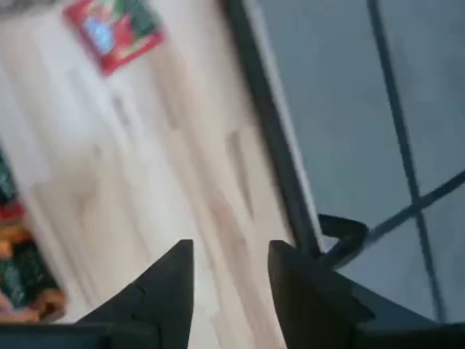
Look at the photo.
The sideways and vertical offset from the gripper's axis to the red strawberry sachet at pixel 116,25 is 8.8 cm left and 9.0 cm up.
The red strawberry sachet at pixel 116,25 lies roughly 28.5 cm from the fingertips.
